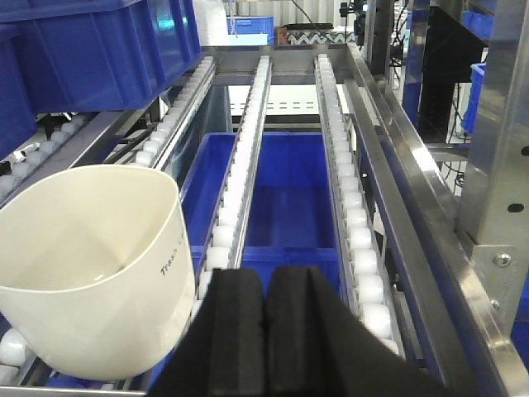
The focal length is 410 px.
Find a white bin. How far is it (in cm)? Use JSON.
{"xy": [91, 264], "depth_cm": 39.3}
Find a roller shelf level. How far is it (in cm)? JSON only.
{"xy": [347, 208], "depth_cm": 46.6}
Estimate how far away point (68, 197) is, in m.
0.357
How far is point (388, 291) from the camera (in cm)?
39.0
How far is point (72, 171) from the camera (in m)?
0.348
